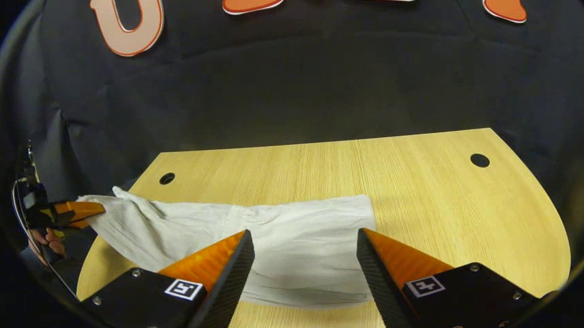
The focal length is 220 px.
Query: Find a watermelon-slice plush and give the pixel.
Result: This image doesn't seem to have a watermelon-slice plush in it.
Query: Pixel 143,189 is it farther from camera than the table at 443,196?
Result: Yep
